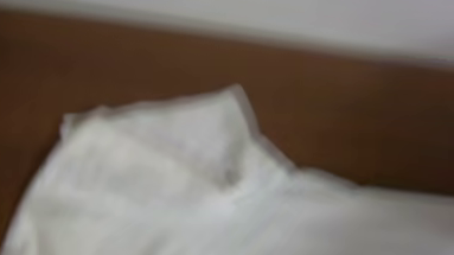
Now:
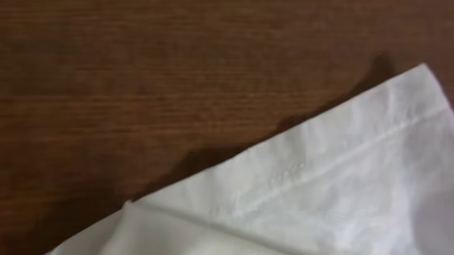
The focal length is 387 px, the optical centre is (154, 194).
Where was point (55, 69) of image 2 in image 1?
[96, 77]
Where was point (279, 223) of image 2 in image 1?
[169, 142]
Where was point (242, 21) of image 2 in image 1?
[170, 72]
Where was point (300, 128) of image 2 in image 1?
[186, 111]
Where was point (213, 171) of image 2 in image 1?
[145, 118]
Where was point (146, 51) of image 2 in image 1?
[129, 76]
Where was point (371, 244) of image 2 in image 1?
[213, 161]
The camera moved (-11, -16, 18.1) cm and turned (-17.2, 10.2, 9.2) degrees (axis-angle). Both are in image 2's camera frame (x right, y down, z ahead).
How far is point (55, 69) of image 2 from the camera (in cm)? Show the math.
Same point in image 1: (96, 77)
Lens distortion: small
Corrected for the turn = (96, 77) rotated by (17.2, -10.2, -9.2) degrees = (-26, -58)
Disparity in y = -58 - 69 = -127 px
Pixels from centre = -58 - 194 = -252 px
Depth = (focal length * move down - pixels from centre * move ahead) / disparity = (387 * (-16) - (-252) * 18.1) / (-127) = (-6192 - (-4561.2)) / (-127) = -1630.8 / (-127) = 12.8 cm
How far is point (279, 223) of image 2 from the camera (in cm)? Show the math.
Same point in image 1: (169, 142)
Lens distortion: small
Corrected for the turn = (169, 142) rotated by (17.2, -10.2, -9.2) degrees = (78, 17)
Disparity in y = 17 - 223 = -206 px
Pixels from centre = 17 - 194 = -177 px
Depth = (focal length * move down - pixels from centre * move ahead) / disparity = (387 * (-16) - (-177) * 18.1) / (-206) = (-6192 - (-3203.7)) / (-206) = -2988.3 / (-206) = 14.5 cm
